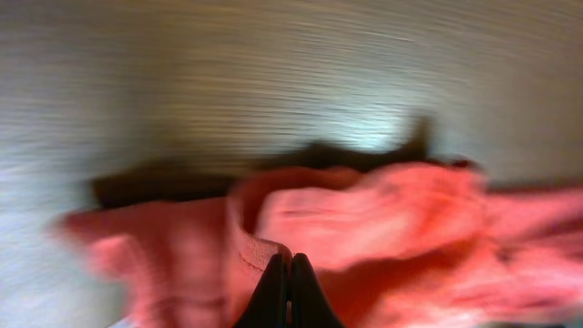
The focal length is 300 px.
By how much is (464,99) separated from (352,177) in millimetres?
66

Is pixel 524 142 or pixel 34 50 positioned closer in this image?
pixel 34 50

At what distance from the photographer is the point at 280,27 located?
0.10 m

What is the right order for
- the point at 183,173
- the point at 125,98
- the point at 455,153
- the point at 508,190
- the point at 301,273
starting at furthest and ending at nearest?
the point at 508,190 → the point at 455,153 → the point at 183,173 → the point at 125,98 → the point at 301,273

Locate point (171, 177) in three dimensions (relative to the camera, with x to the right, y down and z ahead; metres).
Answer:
(-0.050, 0.005, 0.122)

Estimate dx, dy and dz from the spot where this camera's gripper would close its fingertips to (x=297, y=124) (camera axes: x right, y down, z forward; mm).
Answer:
(3, -51, 29)

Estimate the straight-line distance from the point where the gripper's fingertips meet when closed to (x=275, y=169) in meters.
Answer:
0.05

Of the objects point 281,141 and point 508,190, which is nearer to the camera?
point 281,141

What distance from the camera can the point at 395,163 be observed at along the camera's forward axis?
0.518ft

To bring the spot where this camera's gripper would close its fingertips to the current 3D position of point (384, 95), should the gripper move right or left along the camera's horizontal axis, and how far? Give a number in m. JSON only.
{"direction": "right", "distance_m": 0.041}

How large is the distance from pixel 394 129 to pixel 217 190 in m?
0.09

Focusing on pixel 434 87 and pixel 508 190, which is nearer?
pixel 434 87

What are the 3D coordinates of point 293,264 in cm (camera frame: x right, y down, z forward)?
(0.0, 2.8, 8.4)

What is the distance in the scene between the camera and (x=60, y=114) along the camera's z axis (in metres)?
0.10

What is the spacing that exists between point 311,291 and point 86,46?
93 mm

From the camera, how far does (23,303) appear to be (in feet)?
0.46

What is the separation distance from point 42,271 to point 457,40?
20.8cm

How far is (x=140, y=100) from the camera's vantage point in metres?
0.10

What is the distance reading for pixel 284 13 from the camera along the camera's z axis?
3.80 inches

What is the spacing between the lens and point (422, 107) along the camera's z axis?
14.0 cm

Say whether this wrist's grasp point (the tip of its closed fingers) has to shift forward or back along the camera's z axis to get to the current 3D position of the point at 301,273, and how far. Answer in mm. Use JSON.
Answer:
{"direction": "back", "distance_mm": 18}

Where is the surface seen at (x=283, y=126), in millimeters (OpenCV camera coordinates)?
(-4, -16, 123)

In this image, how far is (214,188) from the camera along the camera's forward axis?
133 millimetres

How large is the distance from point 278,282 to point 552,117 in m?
0.20

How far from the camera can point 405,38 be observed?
0.12m

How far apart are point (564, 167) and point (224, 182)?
0.24 meters

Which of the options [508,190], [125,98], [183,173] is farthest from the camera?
[508,190]
